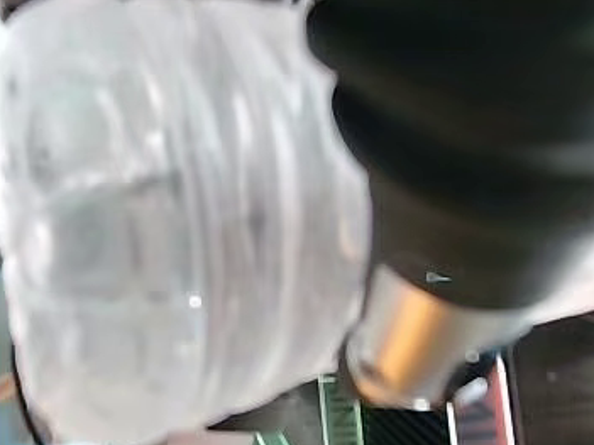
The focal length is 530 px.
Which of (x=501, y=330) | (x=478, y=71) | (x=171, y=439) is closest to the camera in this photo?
(x=478, y=71)

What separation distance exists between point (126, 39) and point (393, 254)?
2.53 inches

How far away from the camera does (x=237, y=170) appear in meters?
0.103

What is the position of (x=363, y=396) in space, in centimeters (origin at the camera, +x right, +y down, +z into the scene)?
(1.5, 4.0, 11.9)

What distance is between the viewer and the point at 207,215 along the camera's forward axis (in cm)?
10.1

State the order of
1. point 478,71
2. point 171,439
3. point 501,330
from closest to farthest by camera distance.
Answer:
point 478,71, point 501,330, point 171,439

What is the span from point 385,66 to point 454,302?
0.134ft

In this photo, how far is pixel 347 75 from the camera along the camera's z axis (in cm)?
7.6

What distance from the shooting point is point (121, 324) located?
100 mm

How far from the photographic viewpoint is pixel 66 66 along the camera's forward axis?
0.100 m

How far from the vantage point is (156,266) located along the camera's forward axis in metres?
0.099

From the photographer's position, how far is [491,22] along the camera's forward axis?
6.1 centimetres

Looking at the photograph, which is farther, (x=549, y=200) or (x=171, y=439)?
(x=171, y=439)

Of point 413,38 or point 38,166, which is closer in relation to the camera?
point 413,38

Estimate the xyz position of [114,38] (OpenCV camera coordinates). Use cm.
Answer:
(-3.5, -3.5, 10.3)

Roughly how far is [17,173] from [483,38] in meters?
0.080

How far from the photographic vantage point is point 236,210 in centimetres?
10.3

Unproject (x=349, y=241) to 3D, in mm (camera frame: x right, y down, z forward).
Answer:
(10, 4, 110)

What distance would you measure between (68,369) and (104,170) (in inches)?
1.59

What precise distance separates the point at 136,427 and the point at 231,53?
80 mm

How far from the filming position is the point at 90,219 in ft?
0.318

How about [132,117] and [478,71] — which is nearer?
[478,71]

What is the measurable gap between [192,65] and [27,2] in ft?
0.098
